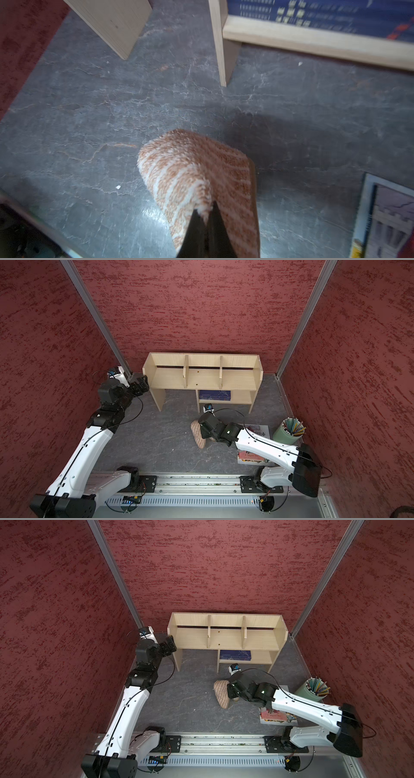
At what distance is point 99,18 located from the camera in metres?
0.27

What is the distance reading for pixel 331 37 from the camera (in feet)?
0.46

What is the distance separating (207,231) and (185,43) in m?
0.34

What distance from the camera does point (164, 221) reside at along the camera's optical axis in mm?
243

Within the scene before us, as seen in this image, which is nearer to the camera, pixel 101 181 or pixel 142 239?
pixel 142 239

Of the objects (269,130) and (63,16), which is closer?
(269,130)

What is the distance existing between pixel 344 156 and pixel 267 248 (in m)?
0.17

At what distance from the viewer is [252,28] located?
6.29 inches

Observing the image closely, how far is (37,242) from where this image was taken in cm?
25.3

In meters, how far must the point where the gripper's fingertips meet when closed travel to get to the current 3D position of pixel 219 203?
0.01

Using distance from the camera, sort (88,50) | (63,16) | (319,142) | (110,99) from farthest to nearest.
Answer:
(63,16) > (88,50) > (110,99) > (319,142)

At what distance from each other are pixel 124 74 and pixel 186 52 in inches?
6.09

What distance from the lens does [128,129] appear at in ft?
0.98

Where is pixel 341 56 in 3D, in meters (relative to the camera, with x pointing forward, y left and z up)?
(0.143, -0.136, 0.065)

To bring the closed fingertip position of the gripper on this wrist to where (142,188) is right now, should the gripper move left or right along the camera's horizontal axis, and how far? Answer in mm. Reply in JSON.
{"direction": "left", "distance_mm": 113}

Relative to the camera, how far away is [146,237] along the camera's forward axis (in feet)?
0.79

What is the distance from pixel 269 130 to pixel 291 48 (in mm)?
127

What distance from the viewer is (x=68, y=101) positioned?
0.35 m

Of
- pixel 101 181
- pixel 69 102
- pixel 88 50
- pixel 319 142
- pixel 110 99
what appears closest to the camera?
pixel 319 142

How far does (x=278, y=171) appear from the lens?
0.23 metres

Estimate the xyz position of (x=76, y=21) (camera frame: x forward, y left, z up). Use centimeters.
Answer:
(42.4, 37.6, 28.7)

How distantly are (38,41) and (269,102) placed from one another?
68.8cm

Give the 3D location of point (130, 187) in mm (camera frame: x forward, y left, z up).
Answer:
(269, 138, -105)

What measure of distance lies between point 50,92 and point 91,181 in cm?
26.4

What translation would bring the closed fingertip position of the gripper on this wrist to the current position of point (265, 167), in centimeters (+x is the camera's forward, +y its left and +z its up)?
(14.0, -9.8, -1.2)

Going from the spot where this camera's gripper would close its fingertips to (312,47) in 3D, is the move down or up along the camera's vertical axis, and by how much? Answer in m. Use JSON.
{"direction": "up", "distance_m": 0.126}

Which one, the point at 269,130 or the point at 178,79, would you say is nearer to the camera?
the point at 269,130
